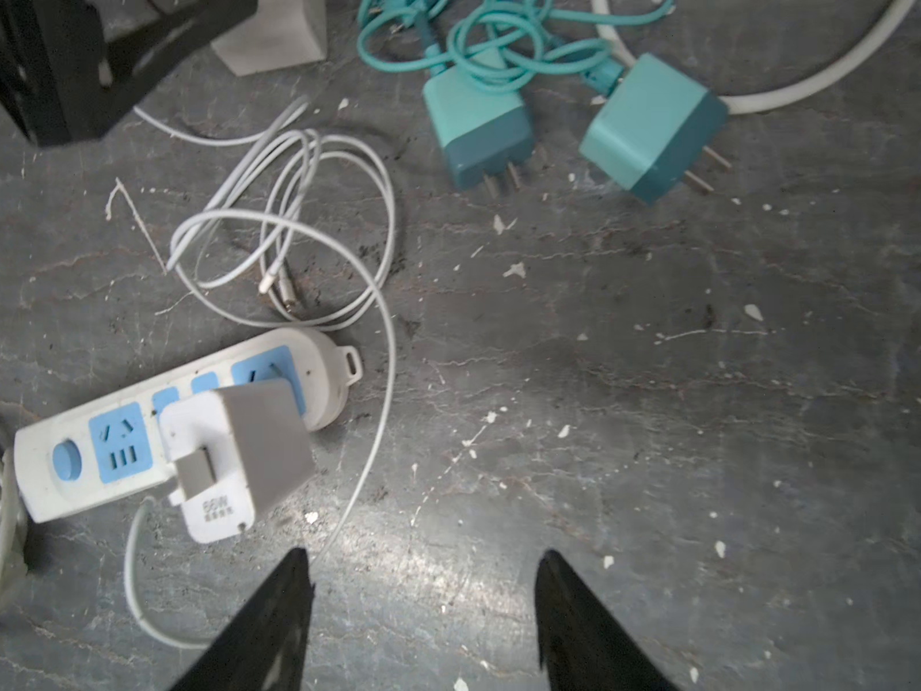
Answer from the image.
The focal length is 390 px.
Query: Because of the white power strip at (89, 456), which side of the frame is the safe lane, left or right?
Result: right
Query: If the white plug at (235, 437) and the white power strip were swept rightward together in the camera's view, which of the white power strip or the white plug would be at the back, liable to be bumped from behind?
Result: the white power strip
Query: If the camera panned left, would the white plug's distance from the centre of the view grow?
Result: no
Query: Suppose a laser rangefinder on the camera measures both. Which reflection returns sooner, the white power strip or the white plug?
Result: the white plug
